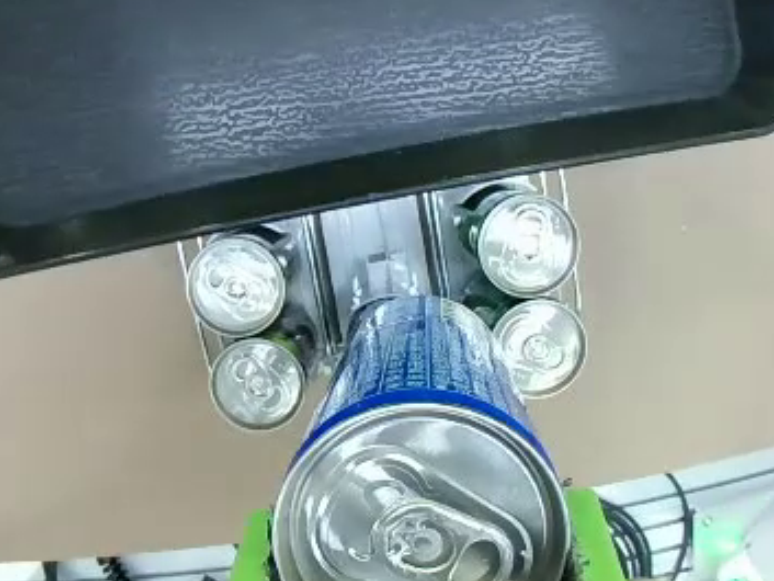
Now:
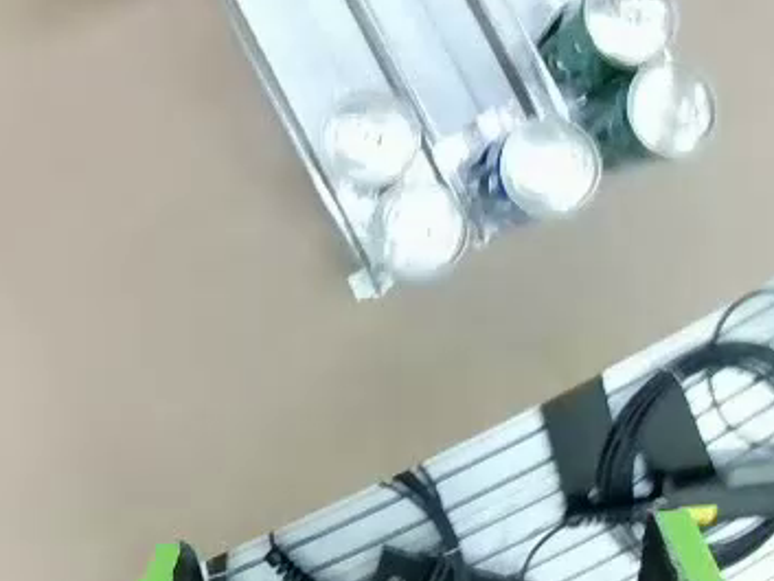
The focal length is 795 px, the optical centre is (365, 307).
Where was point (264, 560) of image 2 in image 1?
[94, 558]
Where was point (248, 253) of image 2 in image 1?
[127, 311]
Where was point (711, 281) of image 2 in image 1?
[562, 467]
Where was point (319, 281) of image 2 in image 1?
[184, 358]
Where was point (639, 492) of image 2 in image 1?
out of view
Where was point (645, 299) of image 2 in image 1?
hidden
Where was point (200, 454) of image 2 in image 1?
[42, 473]
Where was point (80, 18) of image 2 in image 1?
hidden
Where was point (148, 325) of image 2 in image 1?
[21, 346]
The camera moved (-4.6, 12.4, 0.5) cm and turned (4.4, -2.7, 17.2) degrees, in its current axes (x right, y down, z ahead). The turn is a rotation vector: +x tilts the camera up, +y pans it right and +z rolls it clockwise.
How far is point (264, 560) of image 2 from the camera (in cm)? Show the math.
In image 1: (94, 558)
Lens distortion: too large to triangulate
Depth ≈ 69.8 cm
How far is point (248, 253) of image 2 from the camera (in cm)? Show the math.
In image 1: (127, 311)
Lens distortion: small
With the camera's turn undone = (127, 311) rotated by (-4.4, 2.7, -17.2) degrees = (186, 435)
Disparity in y = 435 − 253 = 182 px
Pixels from centre = 435 − 307 = 128 px
Depth = (focal length × move down − pixels from centre × move ahead) ÷ disparity = (795 × 12.4 − 128 × 0.5) ÷ 182 = (9858 − 64) ÷ 182 = 9794 ÷ 182 = 53.8 cm
